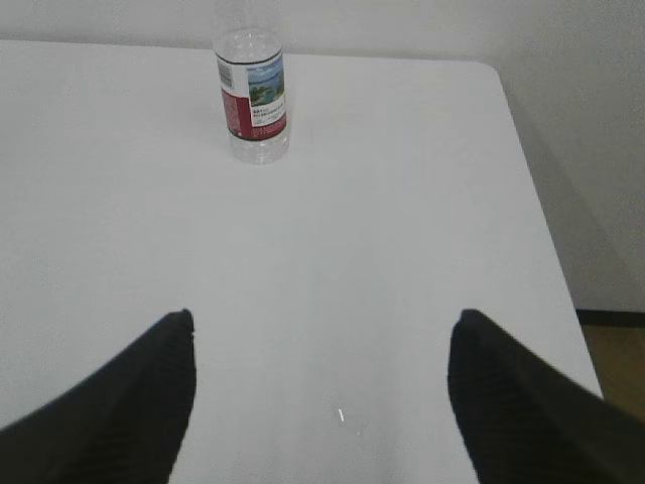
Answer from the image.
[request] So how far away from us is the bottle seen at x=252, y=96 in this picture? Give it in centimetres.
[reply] 47 centimetres
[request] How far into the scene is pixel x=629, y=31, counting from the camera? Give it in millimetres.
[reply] 635 millimetres
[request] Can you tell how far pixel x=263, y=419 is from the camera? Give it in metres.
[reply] 0.35 metres
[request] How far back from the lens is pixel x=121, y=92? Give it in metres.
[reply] 0.60 metres
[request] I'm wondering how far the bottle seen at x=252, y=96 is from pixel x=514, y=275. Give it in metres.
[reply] 0.29 metres
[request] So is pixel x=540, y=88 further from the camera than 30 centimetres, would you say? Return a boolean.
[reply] true
